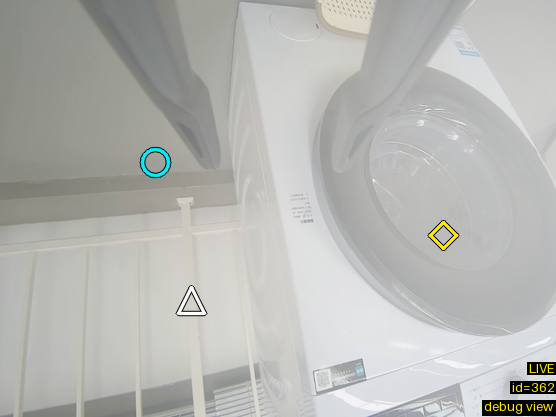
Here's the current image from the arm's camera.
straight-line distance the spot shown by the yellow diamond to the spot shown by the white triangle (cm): 104
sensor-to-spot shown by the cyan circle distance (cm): 110
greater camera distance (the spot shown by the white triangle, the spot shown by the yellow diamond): spot shown by the white triangle
